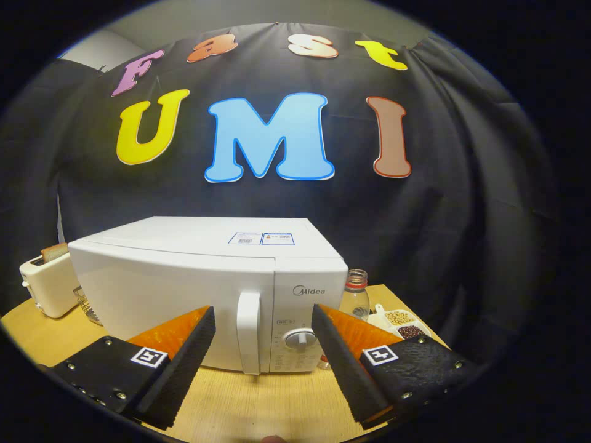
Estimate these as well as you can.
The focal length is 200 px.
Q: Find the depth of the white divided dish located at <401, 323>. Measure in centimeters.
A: 35 centimeters.
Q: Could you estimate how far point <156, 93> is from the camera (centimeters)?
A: 45 centimeters.
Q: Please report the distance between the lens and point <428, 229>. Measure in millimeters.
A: 526 millimeters.
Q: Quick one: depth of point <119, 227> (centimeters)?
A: 27 centimeters.
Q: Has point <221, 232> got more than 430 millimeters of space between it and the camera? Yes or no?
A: No.
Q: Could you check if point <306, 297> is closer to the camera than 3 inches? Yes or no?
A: No.
